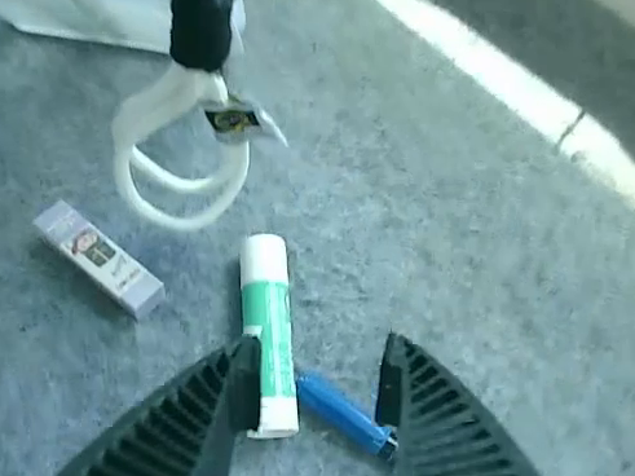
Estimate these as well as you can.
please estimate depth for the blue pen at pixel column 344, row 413 220 mm
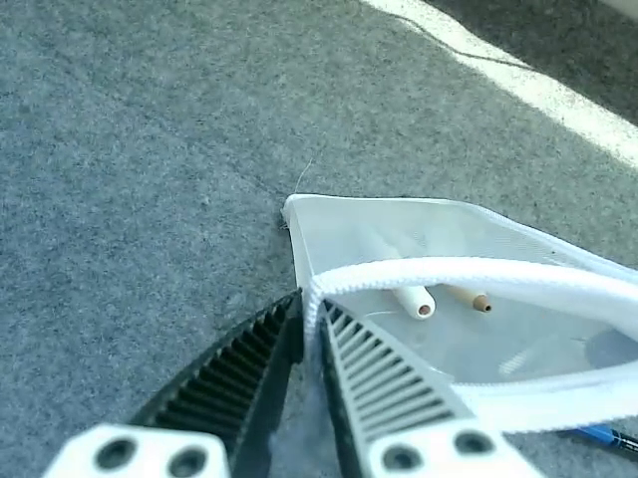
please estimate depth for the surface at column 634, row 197 348 mm
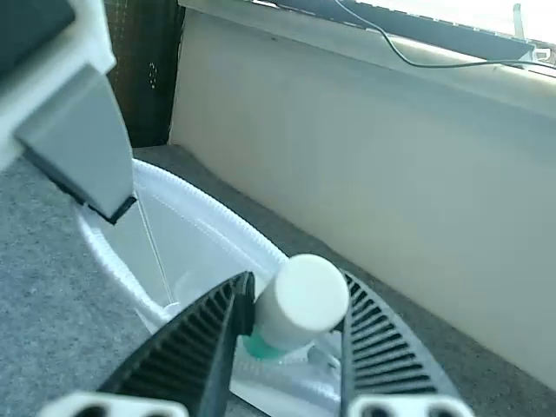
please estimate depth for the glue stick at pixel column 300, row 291 107 mm
